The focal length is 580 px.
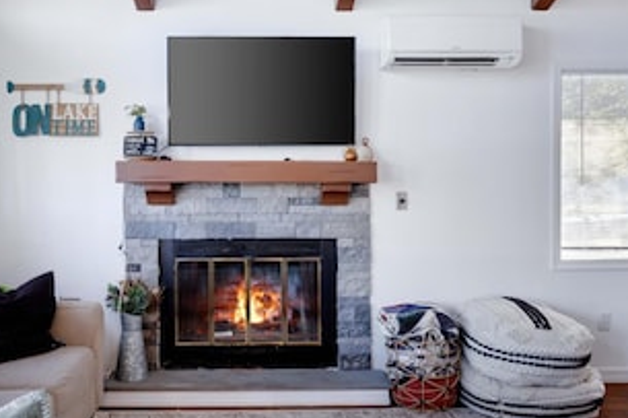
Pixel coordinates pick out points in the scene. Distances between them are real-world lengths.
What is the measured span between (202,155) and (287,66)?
2.41ft

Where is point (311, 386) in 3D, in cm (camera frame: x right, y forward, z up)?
(-3, 328, -98)

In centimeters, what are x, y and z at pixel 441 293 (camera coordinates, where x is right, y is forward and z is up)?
(76, 364, -51)

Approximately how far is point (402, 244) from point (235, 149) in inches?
46.1

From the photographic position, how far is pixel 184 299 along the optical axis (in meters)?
3.52

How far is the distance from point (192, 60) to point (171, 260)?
3.96 feet

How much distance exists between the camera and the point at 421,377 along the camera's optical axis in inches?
126

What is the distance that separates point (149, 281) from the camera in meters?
3.44

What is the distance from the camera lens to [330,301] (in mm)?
3593

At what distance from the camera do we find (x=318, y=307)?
11.8 ft

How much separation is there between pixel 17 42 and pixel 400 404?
3.06 meters

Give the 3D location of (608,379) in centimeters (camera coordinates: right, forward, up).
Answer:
(175, 370, -102)

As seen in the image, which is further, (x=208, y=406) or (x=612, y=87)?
(x=612, y=87)

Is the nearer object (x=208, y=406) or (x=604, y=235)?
(x=208, y=406)

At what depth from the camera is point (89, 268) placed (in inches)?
135

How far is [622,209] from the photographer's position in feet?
12.5

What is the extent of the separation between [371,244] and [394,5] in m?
1.45

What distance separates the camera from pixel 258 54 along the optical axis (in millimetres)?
3426

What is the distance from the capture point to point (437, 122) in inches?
142

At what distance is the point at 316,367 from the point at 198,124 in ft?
5.35
